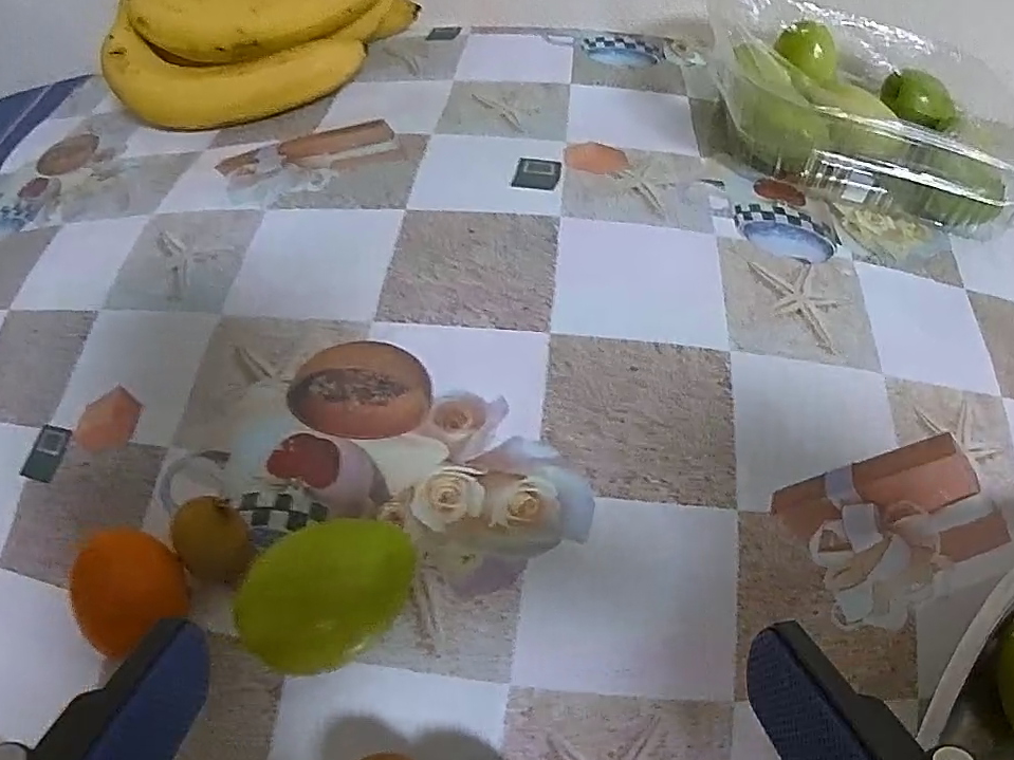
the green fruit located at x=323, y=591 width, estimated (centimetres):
3.6
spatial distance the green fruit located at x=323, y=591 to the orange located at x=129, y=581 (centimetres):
6.1
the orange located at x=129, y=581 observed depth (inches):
6.5
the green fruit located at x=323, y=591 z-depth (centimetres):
16.1
